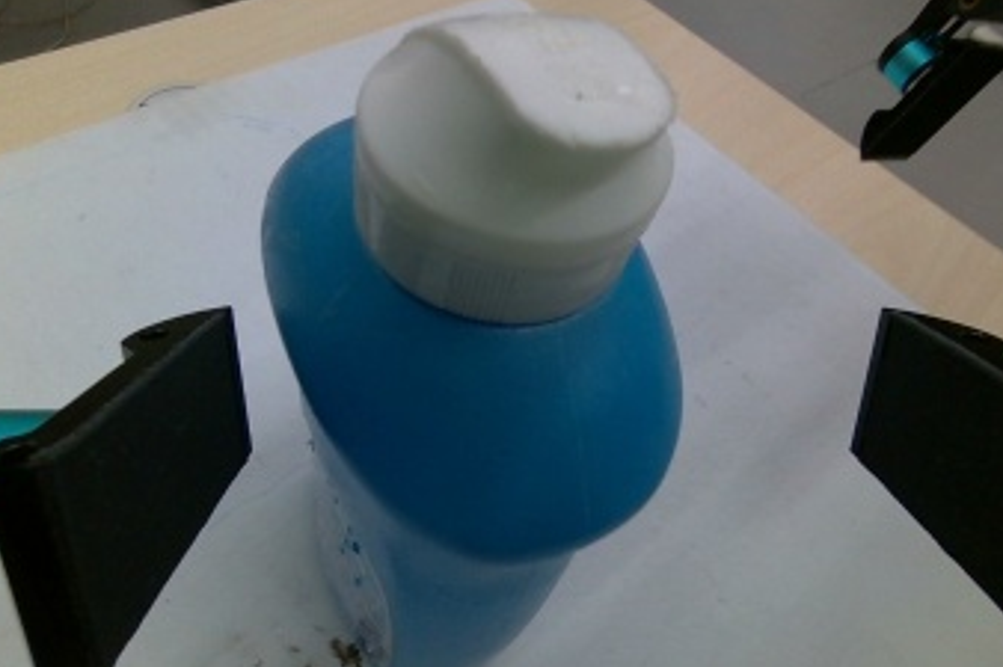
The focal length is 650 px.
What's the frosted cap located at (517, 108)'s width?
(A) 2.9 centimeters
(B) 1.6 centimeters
A
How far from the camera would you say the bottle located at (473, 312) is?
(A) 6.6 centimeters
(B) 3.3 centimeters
A
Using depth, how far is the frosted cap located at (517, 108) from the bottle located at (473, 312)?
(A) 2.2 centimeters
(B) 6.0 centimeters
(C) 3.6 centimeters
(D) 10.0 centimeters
A
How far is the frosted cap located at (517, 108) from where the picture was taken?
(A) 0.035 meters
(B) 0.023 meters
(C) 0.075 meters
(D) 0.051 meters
D
